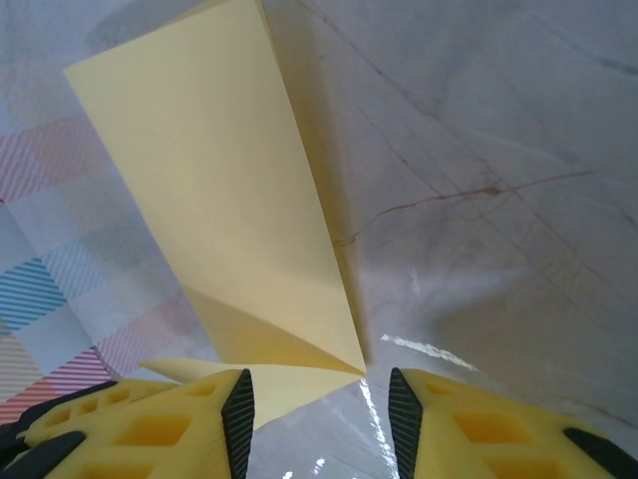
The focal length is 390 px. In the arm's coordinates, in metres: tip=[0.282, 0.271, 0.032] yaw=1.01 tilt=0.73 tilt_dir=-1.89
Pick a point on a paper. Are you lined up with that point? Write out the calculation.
Paper: at (186, 105)
Going straight down, the gripper lands at: (374, 332)
Gap right in the picture ~ -0.064 m
Gap up in the picture ~ 0.051 m
Picture right, in the arm's axes = (cos(yaw), sin(yaw)) = (cos(1.01), sin(1.01)) = (0.532, 0.847)
Picture up, in the arm's axes = (-sin(yaw), cos(yaw)) = (-0.847, 0.532)
Move = gap right * picture right + gap up * picture up = -0.064 * (0.532, 0.847) + 0.051 * (-0.847, 0.532) = (-0.077, -0.027) m
New position = tip + move = (0.282, 0.271) + (-0.077, -0.027) = (0.205, 0.244) m
Distance to move = sqrt((-0.077)**2 + (-0.027)**2) = 0.082 m
Lined up (within 0.02 m)? 0.082 >= 0.02, so no
